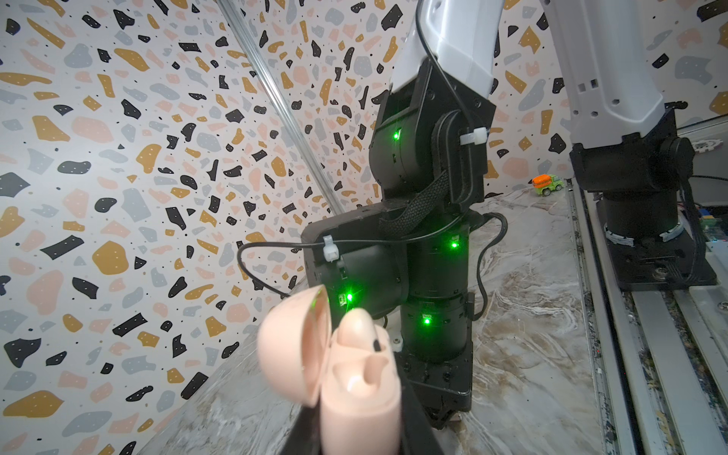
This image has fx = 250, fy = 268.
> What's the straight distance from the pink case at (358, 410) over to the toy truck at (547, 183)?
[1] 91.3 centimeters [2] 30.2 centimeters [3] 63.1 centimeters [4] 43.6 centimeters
[3]
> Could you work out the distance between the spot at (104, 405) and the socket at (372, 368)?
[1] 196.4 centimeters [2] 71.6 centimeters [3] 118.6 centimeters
[2]
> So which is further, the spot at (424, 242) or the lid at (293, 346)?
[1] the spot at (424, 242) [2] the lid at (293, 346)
[1]
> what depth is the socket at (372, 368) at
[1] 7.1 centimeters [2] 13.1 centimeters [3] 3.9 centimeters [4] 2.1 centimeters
[1]
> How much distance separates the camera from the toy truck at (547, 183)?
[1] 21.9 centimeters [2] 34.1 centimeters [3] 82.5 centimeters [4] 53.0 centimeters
[4]
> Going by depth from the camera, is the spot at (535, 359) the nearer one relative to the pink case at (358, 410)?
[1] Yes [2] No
[2]
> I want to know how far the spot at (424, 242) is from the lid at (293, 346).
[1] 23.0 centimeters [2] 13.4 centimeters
[2]
